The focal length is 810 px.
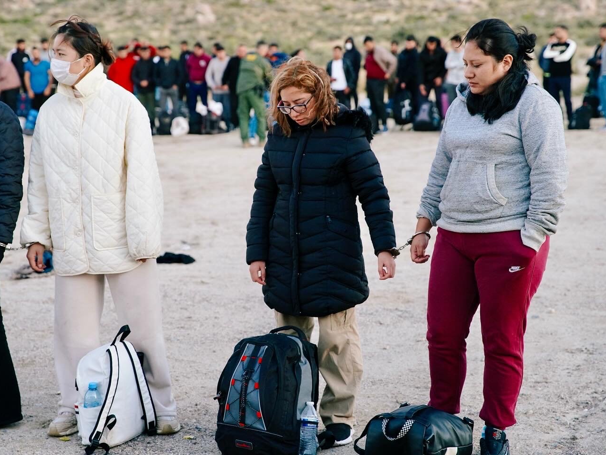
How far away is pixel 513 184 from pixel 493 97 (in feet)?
1.32

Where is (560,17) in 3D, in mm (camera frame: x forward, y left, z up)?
(45837, -14572, 11871)

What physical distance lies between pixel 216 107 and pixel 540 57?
24.5 feet

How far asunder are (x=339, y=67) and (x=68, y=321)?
45.0ft

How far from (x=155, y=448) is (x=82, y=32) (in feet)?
7.17

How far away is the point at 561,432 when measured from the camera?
435 centimetres

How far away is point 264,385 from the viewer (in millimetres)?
3796

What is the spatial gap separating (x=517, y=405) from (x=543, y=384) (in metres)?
0.42

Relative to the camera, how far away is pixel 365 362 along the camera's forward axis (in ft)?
18.2

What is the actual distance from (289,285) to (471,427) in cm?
113

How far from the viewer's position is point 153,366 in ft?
14.3

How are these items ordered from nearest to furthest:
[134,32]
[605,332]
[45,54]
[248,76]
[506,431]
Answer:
[506,431]
[605,332]
[248,76]
[45,54]
[134,32]

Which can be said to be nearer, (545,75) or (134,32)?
(545,75)

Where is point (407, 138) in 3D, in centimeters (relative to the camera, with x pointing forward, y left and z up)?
(1707, -219, 188)

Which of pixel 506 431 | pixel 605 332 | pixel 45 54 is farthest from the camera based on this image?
pixel 45 54

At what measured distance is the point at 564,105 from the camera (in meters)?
19.7

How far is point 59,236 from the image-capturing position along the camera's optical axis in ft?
13.9

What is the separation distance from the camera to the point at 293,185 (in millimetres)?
4066

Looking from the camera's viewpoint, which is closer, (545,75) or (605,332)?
(605,332)

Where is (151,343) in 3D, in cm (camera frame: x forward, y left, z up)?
(436, 82, -62)

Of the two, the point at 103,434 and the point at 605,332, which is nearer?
the point at 103,434

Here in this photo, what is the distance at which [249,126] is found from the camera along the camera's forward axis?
17808mm

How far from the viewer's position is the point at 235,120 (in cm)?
1935
